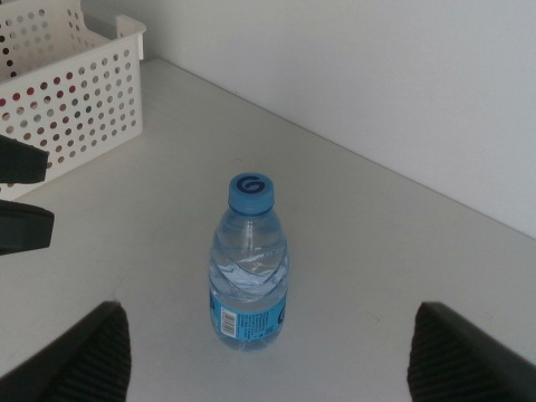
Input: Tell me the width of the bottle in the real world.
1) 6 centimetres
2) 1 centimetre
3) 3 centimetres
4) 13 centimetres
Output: 1) 6 centimetres
